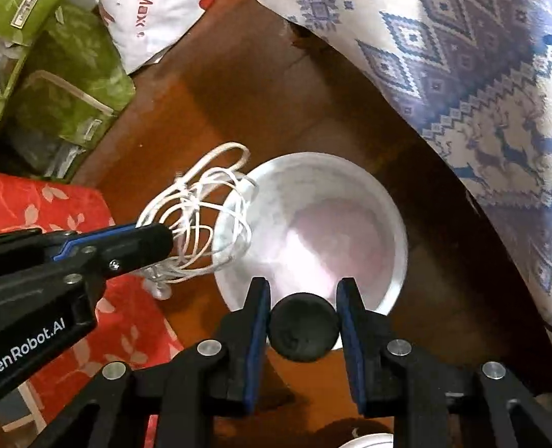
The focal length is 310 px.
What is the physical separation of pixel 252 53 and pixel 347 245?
38.6 cm

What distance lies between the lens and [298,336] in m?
0.099

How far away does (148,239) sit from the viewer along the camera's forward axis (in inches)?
5.27

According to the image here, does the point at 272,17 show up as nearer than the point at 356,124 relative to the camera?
No

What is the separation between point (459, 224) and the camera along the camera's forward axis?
393 mm

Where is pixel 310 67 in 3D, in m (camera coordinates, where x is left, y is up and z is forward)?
(-0.055, 0.262, 0.480)

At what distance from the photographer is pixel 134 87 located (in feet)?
2.056

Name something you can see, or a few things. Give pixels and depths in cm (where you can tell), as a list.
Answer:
- cable (207, 205)
- white HotMax bag (150, 7): 49.1 cm
- patterned cloth (511, 78): 6.8 cm
- black round lid (303, 328): 10.1 cm

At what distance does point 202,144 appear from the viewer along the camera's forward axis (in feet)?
1.796

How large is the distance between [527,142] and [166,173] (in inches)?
22.95

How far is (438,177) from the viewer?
1.333 feet

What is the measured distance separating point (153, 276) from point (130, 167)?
1.719 feet

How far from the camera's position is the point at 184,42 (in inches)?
22.99

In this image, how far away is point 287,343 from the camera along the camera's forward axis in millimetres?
99

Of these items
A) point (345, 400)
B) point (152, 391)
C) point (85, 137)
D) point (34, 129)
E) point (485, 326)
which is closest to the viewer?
point (152, 391)

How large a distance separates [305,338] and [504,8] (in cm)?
12.1

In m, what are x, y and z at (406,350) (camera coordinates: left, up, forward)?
(-0.034, -0.034, 0.074)

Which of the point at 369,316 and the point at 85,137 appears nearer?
the point at 369,316
